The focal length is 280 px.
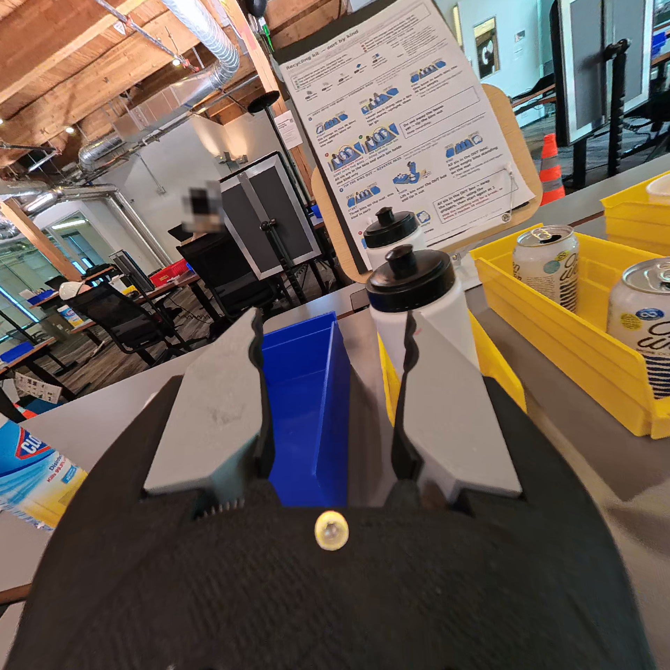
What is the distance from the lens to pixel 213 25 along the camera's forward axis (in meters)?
3.019

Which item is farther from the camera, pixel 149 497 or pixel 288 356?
pixel 288 356

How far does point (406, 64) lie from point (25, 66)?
4.811 meters

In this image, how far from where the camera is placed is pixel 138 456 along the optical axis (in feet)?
0.216

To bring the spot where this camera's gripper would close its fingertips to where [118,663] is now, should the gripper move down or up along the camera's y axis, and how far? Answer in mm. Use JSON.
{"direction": "down", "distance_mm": 58}

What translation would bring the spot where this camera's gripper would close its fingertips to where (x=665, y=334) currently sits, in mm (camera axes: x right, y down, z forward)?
(248, 14, 58)

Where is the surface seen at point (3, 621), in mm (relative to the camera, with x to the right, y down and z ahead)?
(-425, 368, 360)

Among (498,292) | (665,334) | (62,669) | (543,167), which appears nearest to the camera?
(62,669)

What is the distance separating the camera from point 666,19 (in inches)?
150.81

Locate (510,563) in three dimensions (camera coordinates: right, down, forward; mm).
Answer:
(29, 37, 46)

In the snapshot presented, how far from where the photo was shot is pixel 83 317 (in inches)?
109.98

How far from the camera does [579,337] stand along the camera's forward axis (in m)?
0.255

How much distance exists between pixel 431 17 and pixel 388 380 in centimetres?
62.9

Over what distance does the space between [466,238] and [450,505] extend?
0.463 metres

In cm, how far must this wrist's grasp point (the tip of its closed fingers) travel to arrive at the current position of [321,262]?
354.0

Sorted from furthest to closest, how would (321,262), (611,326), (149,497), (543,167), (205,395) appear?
(321,262) > (543,167) > (611,326) > (205,395) > (149,497)

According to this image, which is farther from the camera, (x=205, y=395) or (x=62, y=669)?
(x=205, y=395)

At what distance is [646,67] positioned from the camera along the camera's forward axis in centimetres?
72.2

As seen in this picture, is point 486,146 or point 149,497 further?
point 486,146

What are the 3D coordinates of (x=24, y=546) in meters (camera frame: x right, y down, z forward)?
(-0.508, 0.348, 0.461)

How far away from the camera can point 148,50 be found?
3808mm

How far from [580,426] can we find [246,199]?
0.899 metres

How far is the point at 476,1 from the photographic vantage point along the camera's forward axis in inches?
189.25

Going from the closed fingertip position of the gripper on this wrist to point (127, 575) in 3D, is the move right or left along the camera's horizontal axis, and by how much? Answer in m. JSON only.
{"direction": "left", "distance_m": 0.033}

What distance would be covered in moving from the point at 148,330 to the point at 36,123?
4414 mm

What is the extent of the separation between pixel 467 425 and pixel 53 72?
20.590 ft

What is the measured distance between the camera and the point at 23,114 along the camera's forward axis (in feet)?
13.481
